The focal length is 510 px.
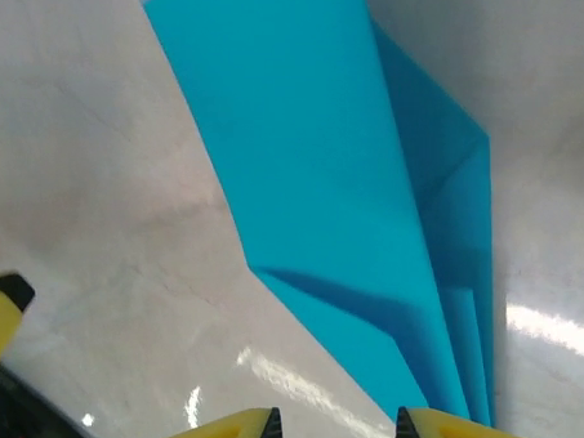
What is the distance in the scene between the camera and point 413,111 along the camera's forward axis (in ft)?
0.488

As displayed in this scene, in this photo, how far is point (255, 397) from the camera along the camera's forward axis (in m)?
0.230

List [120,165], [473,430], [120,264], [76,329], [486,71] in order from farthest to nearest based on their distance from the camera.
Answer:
[76,329] → [120,264] → [120,165] → [486,71] → [473,430]

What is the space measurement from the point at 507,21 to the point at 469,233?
5.8 centimetres

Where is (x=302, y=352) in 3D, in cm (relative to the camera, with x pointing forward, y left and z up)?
(20.4, -0.4, -5.4)

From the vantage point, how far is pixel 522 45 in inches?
4.96

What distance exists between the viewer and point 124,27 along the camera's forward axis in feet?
0.718

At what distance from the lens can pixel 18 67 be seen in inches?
10.96

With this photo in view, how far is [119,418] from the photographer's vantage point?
1.048 feet

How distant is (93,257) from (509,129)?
0.229 metres

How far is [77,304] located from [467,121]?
25.9 centimetres

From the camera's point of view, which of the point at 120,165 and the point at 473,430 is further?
the point at 120,165

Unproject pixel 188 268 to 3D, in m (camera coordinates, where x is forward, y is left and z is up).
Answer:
(0.235, 0.047, -0.023)

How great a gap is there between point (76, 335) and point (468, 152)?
10.86 inches

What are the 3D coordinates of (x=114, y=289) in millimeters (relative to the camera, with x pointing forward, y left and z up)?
(281, 96, -38)

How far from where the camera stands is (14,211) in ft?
1.079

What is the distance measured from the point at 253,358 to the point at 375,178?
117 mm

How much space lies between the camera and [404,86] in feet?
0.488

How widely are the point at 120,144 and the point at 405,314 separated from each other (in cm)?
15.8

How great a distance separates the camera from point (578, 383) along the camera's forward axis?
13.8 cm

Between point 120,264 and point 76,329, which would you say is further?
point 76,329

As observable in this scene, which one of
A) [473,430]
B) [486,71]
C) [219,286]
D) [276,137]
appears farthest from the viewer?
[219,286]

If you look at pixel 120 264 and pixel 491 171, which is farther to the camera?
pixel 120 264
